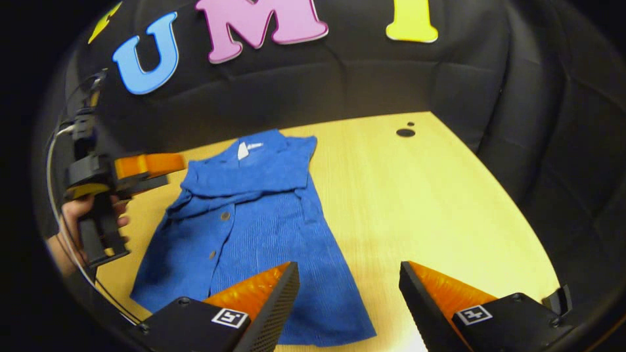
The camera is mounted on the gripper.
How far back from the lens is point (418, 183) in centimeters? Answer in JSON.
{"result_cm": 36.2}
Less than 90 centimeters between the lens and point (253, 66)? Answer in JSON.
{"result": true}
How far does point (324, 100) lie from the point of view of this shot in centimeters? Answer in JSON.
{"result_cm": 59.6}
From the camera, how far is point (173, 249) in centimeters? Answer in JSON.
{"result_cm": 33.9}
